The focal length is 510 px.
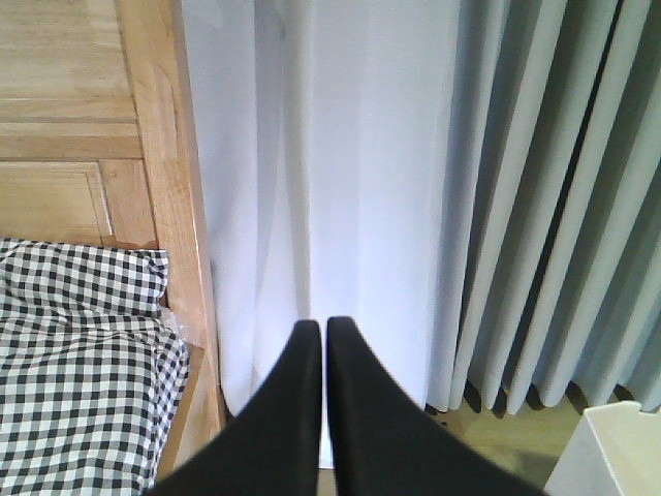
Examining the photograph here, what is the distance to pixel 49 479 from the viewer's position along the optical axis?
534 mm

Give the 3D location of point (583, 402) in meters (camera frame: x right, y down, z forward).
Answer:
(0.657, 0.441, 1.290)

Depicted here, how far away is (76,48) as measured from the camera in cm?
65.4

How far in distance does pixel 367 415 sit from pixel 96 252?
2.527 ft

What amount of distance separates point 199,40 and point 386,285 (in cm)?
51.1

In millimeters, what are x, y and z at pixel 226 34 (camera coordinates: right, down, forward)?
(-140, -289, 778)

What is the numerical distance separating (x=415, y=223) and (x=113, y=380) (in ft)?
1.705

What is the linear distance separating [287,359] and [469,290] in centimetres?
103.5

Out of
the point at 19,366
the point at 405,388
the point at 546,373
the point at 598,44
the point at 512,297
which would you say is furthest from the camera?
the point at 546,373

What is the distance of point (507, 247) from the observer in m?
1.077

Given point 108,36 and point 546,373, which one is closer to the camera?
point 108,36

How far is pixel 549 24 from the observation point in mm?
818

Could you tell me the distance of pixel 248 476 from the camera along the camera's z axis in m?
0.062

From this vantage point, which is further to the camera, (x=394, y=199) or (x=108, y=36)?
(x=394, y=199)

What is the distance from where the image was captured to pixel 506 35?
2.822 feet

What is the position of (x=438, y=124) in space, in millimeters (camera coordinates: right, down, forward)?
(187, -159, 806)

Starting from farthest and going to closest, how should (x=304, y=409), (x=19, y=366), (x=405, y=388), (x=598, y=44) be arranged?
(x=405, y=388) > (x=598, y=44) > (x=19, y=366) > (x=304, y=409)

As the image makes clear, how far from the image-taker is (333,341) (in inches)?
4.07

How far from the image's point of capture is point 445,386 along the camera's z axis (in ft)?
3.903

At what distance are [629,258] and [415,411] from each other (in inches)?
47.29

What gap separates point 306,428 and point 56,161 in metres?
0.755

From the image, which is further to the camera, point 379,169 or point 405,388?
point 405,388

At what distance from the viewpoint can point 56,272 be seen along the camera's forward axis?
744 mm
